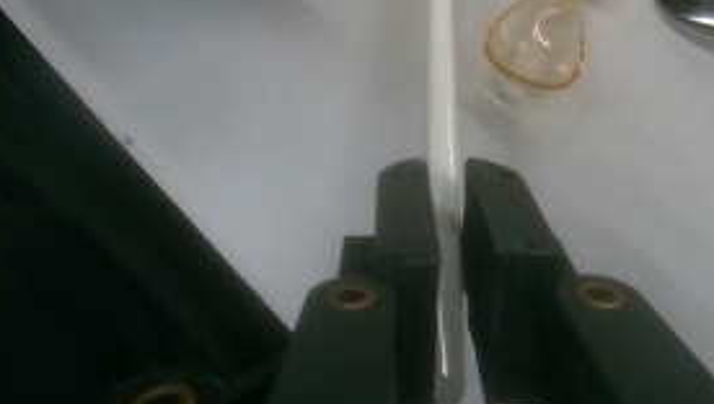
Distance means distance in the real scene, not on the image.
- distance from the spot at pixel (55, 213) to the spot at pixel (353, 216): 4.8 inches
- further back: the spot at pixel (596, 345) or the spot at pixel (55, 213): the spot at pixel (55, 213)
- the spot at pixel (500, 322) depth estimate: 3.0 inches
